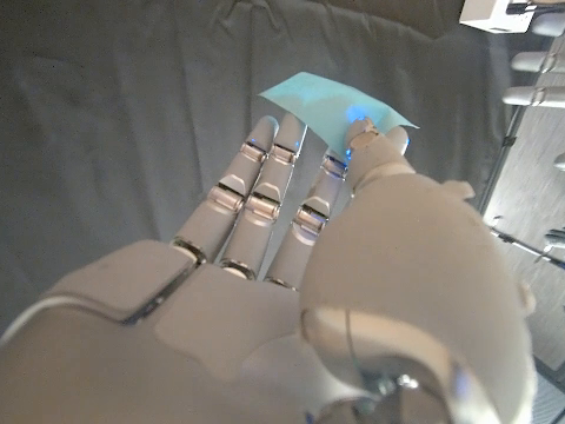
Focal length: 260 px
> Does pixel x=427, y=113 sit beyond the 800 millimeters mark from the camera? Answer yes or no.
no
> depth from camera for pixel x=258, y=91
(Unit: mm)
433 millimeters
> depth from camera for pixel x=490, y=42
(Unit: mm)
583 millimeters
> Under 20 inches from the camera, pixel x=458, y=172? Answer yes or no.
no
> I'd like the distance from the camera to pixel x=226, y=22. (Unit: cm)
38 centimeters
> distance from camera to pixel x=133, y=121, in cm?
38 centimeters
